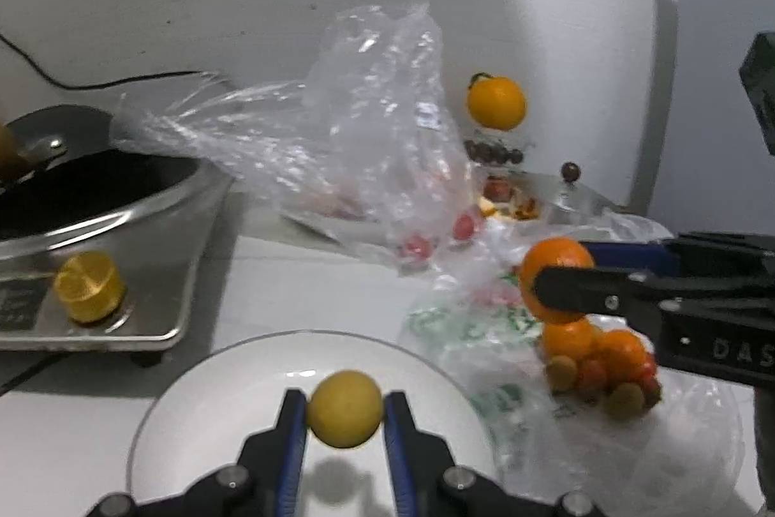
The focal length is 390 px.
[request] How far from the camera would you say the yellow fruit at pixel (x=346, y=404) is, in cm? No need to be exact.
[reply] Approx. 11 cm
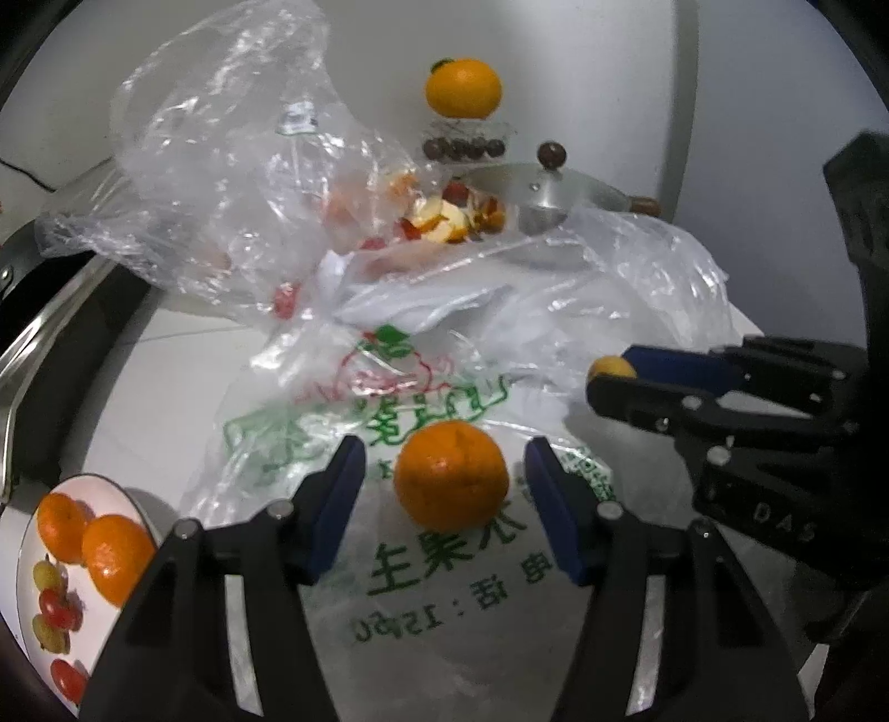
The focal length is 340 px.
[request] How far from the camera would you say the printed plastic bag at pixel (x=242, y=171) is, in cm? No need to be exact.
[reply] Approx. 18 cm
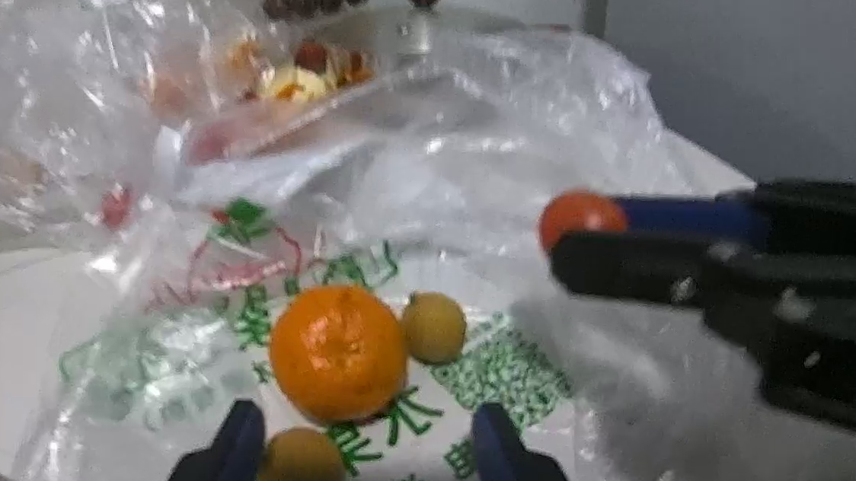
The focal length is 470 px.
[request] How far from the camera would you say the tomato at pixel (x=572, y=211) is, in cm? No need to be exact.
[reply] Approx. 12 cm
